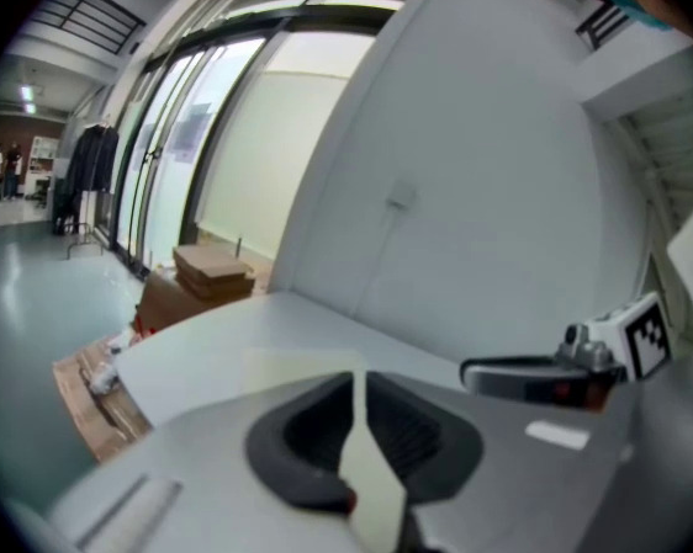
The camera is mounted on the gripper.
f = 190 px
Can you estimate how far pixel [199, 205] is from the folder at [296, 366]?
about 146.1 cm
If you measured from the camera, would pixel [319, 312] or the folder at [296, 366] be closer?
the folder at [296, 366]
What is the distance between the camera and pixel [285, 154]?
about 99.4 cm
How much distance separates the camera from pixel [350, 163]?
about 63.6 cm
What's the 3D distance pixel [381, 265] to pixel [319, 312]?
about 28.3 cm
